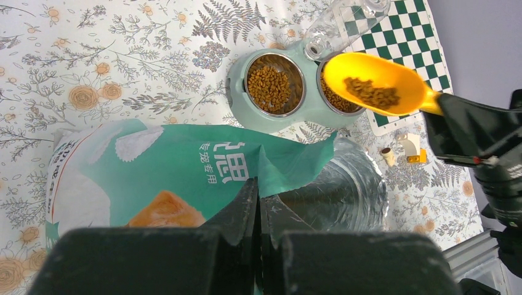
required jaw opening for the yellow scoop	0.06 m
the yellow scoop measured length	0.14 m
